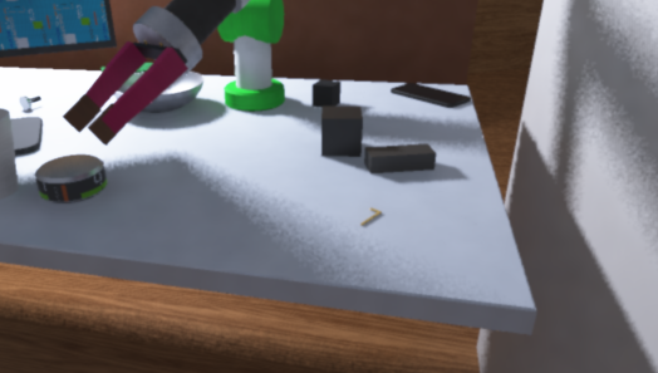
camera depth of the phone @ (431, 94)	102cm
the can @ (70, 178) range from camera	61cm
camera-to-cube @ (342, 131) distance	75cm
